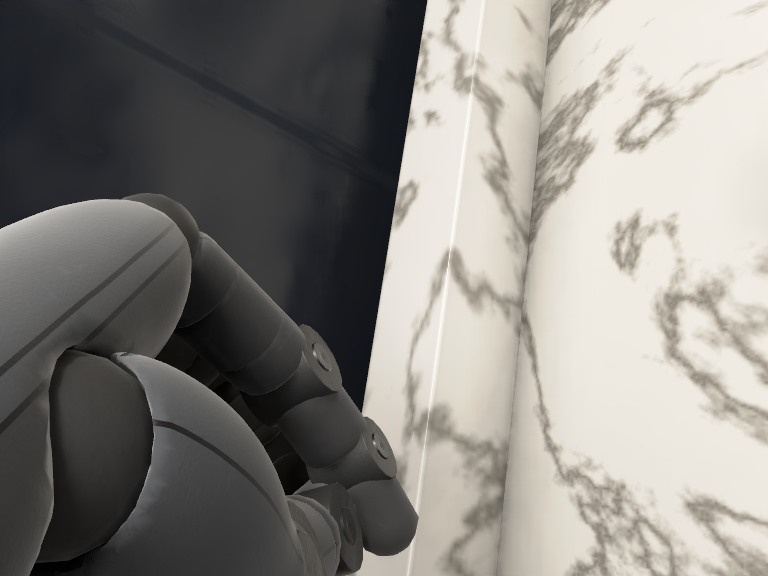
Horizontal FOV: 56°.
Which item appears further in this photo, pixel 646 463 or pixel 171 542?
pixel 646 463

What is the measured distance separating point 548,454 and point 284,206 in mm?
195

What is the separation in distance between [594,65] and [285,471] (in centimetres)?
31.6

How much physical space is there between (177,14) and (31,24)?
3.01 inches

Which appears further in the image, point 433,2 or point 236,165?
point 433,2

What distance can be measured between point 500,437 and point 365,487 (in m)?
0.21

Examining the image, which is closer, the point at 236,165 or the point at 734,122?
the point at 734,122

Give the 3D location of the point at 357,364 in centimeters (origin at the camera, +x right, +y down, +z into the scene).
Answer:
(-1.6, 4.5, 43.1)

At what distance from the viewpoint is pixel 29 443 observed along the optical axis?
0.07 metres

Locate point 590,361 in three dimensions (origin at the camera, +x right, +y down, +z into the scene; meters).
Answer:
(0.099, 0.035, 0.349)

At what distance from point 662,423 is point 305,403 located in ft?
0.69

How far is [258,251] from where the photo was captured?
396mm

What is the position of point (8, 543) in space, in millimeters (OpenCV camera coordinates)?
(-34, 23, 66)

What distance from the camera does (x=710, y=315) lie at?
1.022ft

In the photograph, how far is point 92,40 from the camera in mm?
349

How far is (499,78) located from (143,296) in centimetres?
33.5

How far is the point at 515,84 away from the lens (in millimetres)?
412

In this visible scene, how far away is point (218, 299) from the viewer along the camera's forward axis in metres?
0.14

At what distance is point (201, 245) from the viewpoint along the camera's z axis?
0.455 ft

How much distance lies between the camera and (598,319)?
35.3 cm

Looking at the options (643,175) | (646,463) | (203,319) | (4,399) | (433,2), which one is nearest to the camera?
(4,399)

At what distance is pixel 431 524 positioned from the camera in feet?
1.07

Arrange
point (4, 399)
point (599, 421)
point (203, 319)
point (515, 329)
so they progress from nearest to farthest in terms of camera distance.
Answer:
point (4, 399) < point (203, 319) < point (599, 421) < point (515, 329)
